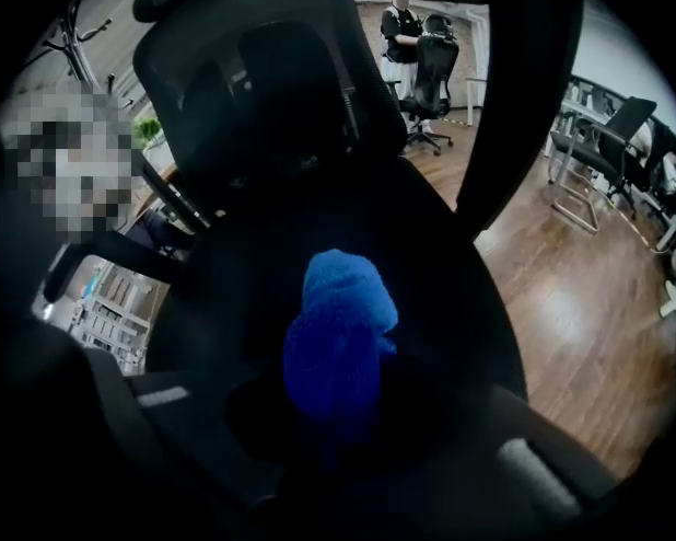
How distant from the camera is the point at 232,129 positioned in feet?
0.669

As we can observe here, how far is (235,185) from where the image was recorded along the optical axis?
1.004ft

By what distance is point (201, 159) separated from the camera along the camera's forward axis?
0.766 ft

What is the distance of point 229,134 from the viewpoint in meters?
0.209

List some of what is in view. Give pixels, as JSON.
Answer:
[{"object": "blue cloth", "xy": [341, 338]}]

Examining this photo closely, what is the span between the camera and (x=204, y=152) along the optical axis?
22.4cm

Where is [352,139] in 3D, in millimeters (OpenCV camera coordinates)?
(27, -236, 249)

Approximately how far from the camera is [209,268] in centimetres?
25.2

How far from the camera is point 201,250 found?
0.294 metres

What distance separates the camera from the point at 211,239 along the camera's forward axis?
0.307 metres
